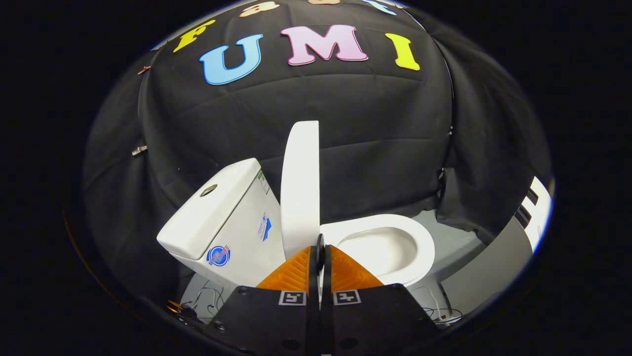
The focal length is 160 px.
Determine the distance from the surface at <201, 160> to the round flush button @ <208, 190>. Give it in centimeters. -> About 55.8 cm.
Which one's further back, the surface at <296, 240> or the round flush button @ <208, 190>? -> The round flush button @ <208, 190>.
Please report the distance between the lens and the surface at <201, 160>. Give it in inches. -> About 26.8 in.
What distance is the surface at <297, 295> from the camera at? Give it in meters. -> About 0.061 m.
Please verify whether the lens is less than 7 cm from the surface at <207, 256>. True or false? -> False.
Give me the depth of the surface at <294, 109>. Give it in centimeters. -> About 63.1 cm.
